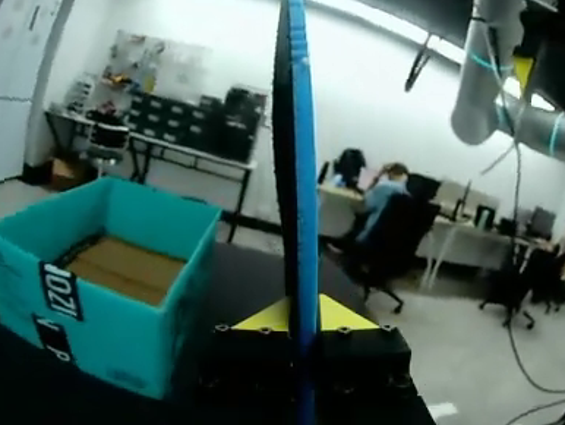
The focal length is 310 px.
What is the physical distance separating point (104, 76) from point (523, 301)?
5084 mm

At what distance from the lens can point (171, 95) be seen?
103.06 inches

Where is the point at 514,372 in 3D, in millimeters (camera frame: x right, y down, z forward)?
(1651, 1256, 1575)

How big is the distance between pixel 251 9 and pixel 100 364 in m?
3.37

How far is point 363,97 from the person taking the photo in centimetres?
299.4

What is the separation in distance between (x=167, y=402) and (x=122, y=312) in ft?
0.49

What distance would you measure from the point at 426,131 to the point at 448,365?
8.078 ft

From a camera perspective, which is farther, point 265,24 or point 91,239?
point 265,24

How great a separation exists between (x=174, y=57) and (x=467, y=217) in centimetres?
374.3

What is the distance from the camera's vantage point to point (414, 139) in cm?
311.3

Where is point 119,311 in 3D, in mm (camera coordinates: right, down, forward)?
(-173, 107, 284)

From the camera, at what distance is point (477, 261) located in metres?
3.54

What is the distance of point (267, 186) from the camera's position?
10.583ft

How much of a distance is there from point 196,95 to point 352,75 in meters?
1.59

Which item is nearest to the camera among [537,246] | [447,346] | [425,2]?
[447,346]

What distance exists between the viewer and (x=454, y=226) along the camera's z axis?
273.0 centimetres

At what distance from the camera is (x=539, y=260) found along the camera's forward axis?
2.68m

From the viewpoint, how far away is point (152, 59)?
2.85 m

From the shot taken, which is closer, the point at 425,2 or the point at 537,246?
the point at 425,2

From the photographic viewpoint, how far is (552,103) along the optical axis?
258.3 centimetres

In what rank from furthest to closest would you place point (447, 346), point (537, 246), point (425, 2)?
point (537, 246) > point (425, 2) > point (447, 346)

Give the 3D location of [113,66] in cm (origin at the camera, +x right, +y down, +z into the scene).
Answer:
(-197.5, -158.4, 286.0)

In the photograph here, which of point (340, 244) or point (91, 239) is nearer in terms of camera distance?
point (91, 239)
